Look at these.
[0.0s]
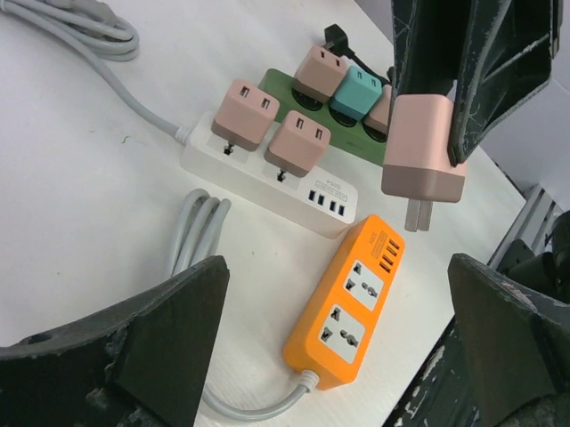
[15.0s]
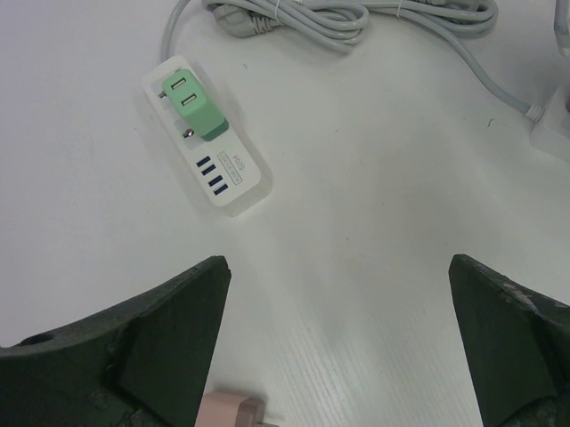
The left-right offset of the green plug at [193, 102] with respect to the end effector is 11 cm left.
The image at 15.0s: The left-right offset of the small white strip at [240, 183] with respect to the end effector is 8 cm left.
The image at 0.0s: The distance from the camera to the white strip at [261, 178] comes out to 32 cm.
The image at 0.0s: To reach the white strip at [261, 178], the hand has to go left.
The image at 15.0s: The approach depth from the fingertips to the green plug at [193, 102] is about 17 cm.
